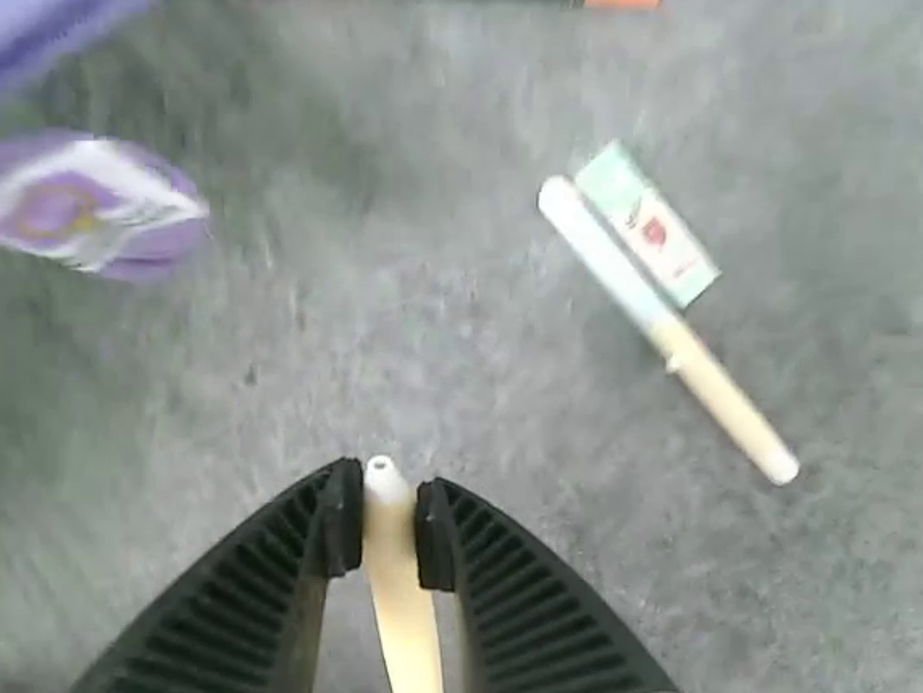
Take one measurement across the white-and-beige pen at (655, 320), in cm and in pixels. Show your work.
Physical size ≈ 14.4 cm
Opposite edges: (544, 184), (788, 481)
Size in the image = √((788 − 544)² + (481 − 184)²) = 384 px
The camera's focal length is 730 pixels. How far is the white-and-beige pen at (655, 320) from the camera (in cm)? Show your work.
Depth = focal length × physical size / size in the image = 730 × 14.4 / 384 = 27.4 cm
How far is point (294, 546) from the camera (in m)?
0.110
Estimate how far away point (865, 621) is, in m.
0.284
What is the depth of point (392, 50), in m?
0.248
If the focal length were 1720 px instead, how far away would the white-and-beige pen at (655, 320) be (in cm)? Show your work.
Depth = focal length × physical size / size in the image = 1720 × 14.4 / 384 = 64.5 cm
